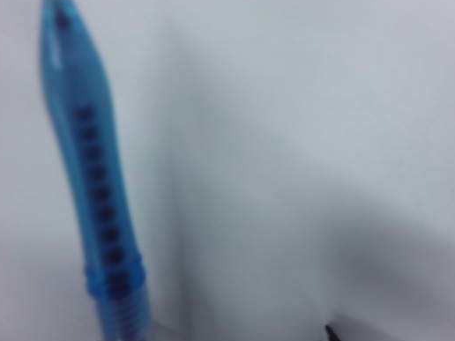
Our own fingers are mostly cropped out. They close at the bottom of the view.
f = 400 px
How far should you strafe to line up with the pen at (x=73, y=76), in centimetres? -> Left: 3.1 centimetres
How far does the hand need to go straight ahead to be even with the pen at (x=73, y=76), in centimetres? -> 2.1 centimetres
